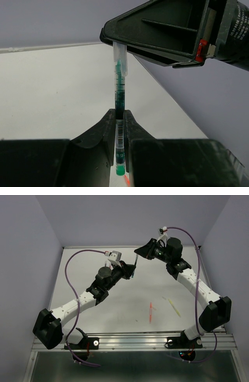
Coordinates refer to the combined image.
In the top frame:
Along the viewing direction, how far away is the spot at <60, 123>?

around 16.3 inches

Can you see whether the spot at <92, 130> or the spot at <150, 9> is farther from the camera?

the spot at <150, 9>

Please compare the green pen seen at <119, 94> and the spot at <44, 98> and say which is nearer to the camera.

the green pen seen at <119, 94>

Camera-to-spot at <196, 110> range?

around 28.0 inches

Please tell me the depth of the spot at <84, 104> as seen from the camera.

around 19.2 inches

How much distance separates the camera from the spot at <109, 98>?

around 21.6 inches

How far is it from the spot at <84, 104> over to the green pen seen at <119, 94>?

around 14.3 inches

